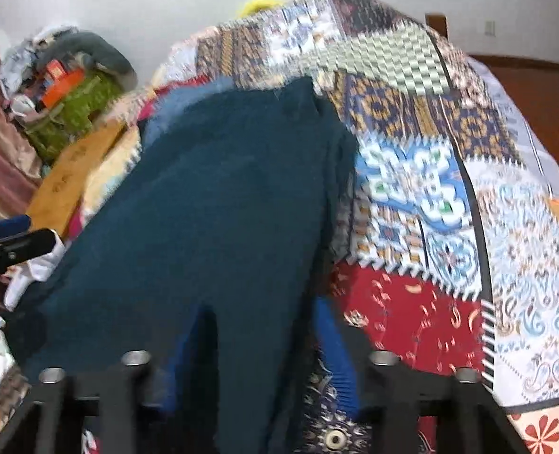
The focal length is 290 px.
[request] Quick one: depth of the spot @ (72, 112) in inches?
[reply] Somewhere near 46.7 inches.
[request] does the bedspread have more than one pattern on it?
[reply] Yes, it has several different patterns.
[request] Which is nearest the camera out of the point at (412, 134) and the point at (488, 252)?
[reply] Should be the point at (488, 252).
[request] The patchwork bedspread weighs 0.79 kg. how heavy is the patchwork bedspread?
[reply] It weighs 0.79 kg.
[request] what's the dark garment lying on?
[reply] It's lying on a patchwork bedspread.
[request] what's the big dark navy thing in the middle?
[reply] a piece of dark cloth, likely clothing
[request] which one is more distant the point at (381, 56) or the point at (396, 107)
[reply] Looks like the point at (381, 56).
